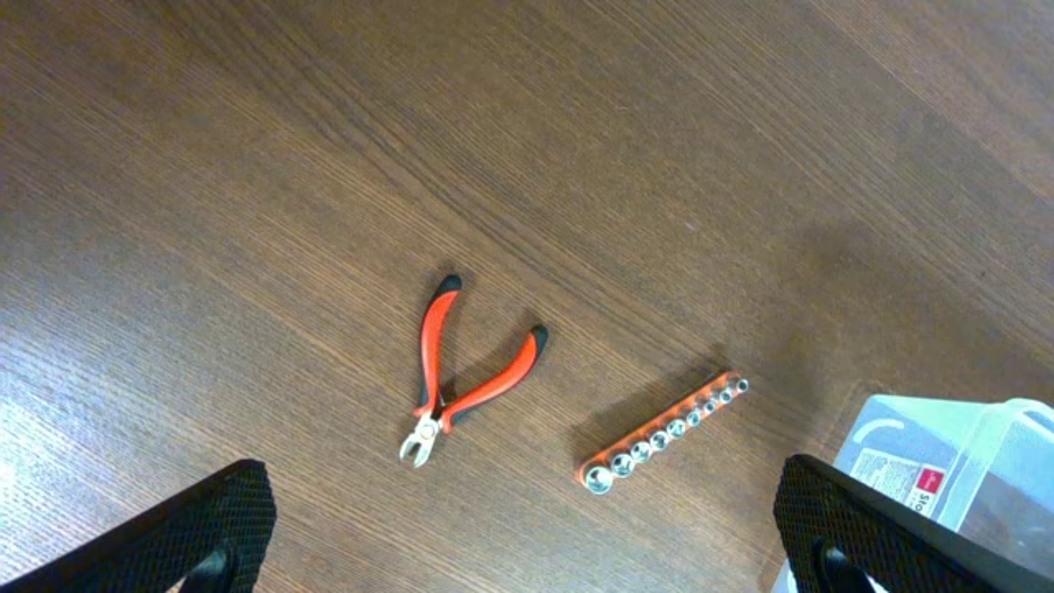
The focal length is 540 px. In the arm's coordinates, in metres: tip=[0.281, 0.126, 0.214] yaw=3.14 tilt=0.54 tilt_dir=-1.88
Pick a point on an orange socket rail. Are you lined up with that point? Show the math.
Orange socket rail: at (610, 466)
Going straight down, the gripper lands at: (460, 375)
Offset right in the picture ≈ 0.090 m
Offset up in the picture ≈ -0.056 m
Picture right, in the arm's axes = (cos(yaw), sin(yaw)) = (cos(3.14), sin(3.14)) = (-1.000, 0.002)
Picture up, in the arm's axes = (-sin(yaw), cos(yaw)) = (-0.002, -1.000)
Move = offset right · picture right + offset up · picture up = 0.090 · (-1.000, 0.002) + (-0.056) · (-0.002, -1.000) = (-0.090, 0.056) m
Goal = tip + move = (0.281, 0.126) + (-0.090, 0.056) = (0.191, 0.182) m
Distance to move = √((-0.090)² + 0.056²) = 0.106 m
Lined up (within 0.02 m)? 0.106 ≥ 0.02, so no
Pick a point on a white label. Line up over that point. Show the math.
White label: at (909, 480)
Going straight down, the gripper lands at: (460, 375)
Offset right in the picture ≈ 0.247 m
Offset up in the picture ≈ -0.056 m
Picture right, in the arm's axes = (cos(yaw), sin(yaw)) = (cos(3.14), sin(3.14)) = (-1.000, 0.002)
Picture up, in the arm's axes = (-sin(yaw), cos(yaw)) = (-0.002, -1.000)
Move = offset right · picture right + offset up · picture up = 0.247 · (-1.000, 0.002) + (-0.056) · (-0.002, -1.000) = (-0.247, 0.056) m
Goal = tip + move = (0.281, 0.126) + (-0.247, 0.056) = (0.034, 0.182) m
Distance to move = √((-0.247)² + 0.056²) = 0.253 m
Lined up already (within 0.02 m)? 0.253 ≥ 0.02, so no
